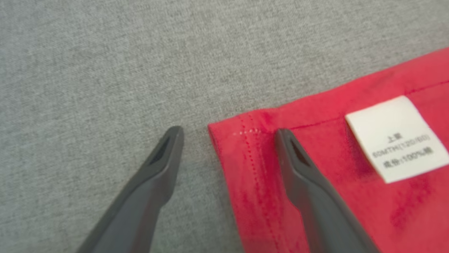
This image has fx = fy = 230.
Tell me the width of the label in the real world.
A) 2.8cm B) 5.5cm
Answer:
A)
What's the z-distance of the red garment from the camera?
A) 5.5cm B) 9.8cm
Answer:
B)
Any idea how far the red garment at pixel column 444, row 218 is from the label at pixel column 406, row 152?
A) 2.5cm B) 4.2cm
Answer:
B)
